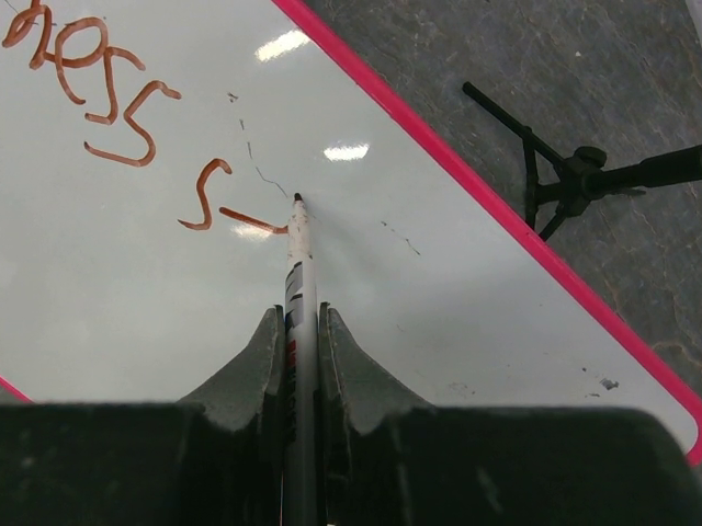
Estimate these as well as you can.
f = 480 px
the surface at column 113, row 305 ↔ the surface at column 421, row 328 distance - 16 cm
direct distance the surface at column 78, row 46–the surface at column 332, row 276 - 13 cm
3D dist the surface at column 615, row 375 to the surface at column 76, row 466 - 20 cm
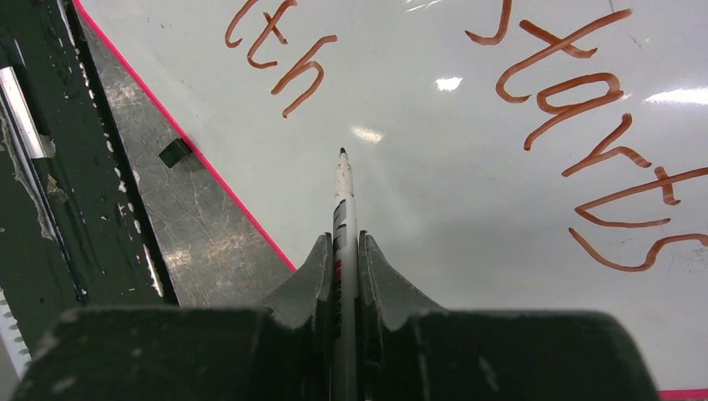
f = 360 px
the surface at column 59, row 299 ↔ the surface at column 326, row 224 distance - 23 cm
direct distance the surface at column 282, row 186–the surface at column 58, row 264 - 20 cm
3D dist the surface at column 665, row 231 to the surface at column 295, row 291 - 17 cm
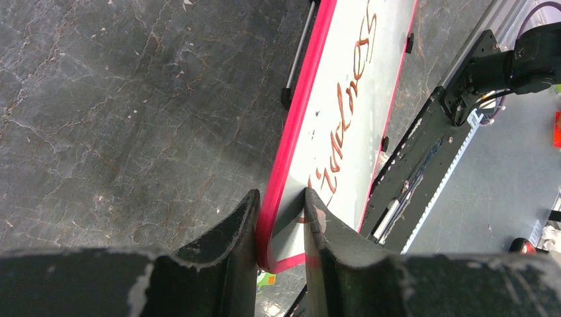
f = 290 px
the surface at column 203, row 188 ↔ the surface at column 94, row 78 distance - 14 cm
direct distance the surface at column 301, row 80–the surface at column 22, row 39 - 26 cm
3D dist the surface at column 181, row 187 to the surface at column 479, row 22 - 60 cm
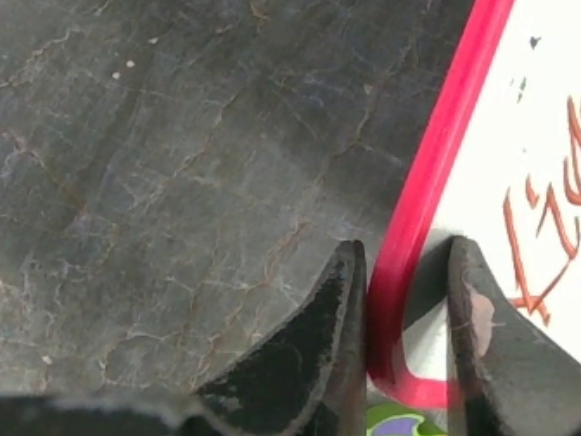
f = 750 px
the surface at column 156, row 35 ↔ the surface at column 25, row 170 distance - 7 cm
direct distance the surface at column 218, row 263–the surface at column 256, row 90 - 8 cm
3D dist the surface at column 184, row 32 to the surface at column 275, row 63 - 4 cm
